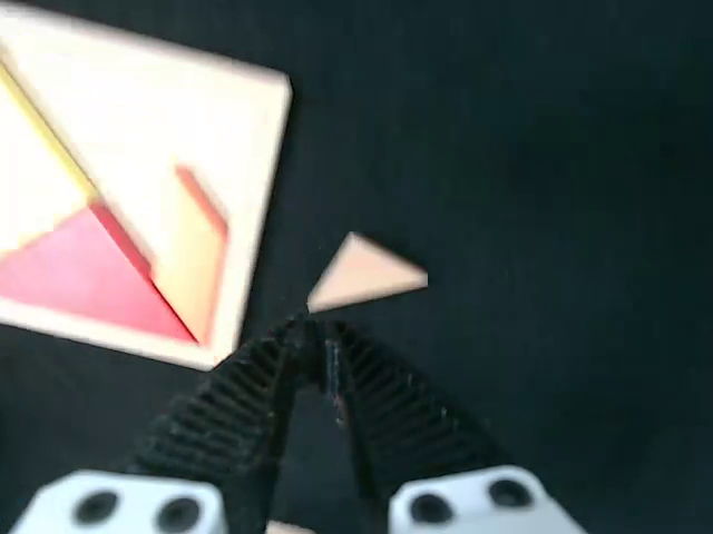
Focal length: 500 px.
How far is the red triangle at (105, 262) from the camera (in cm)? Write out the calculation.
Physical size ≈ 4.3 cm
Edge pixels: (92, 319), (116, 220)
Size in pixels = sqrt((116 - 92)^2 + (319 - 220)^2) = 102 px
Distance from the camera = focal length * physical size / size in pixels = 500 * 4.3 / 102 = 21.1 cm
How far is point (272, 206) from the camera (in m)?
0.198
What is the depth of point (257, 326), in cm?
21.4
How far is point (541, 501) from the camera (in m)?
0.075
